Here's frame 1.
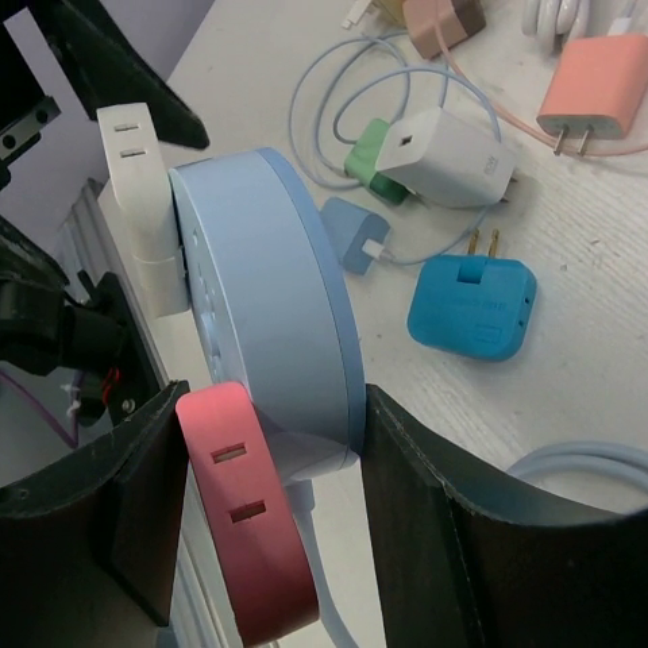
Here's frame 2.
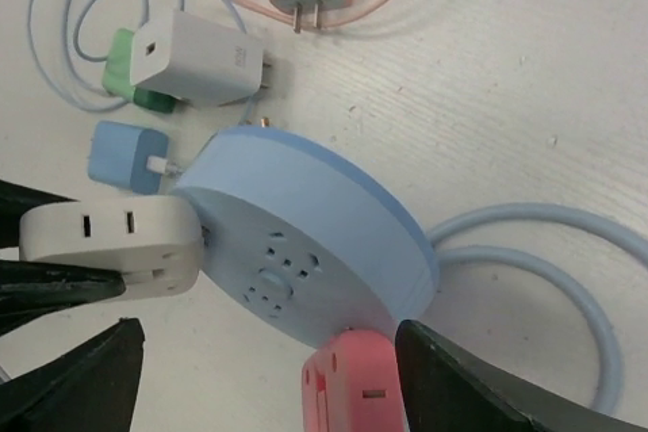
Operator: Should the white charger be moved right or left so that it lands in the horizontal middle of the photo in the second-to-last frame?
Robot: Left
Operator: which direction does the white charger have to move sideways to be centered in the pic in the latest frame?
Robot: Right
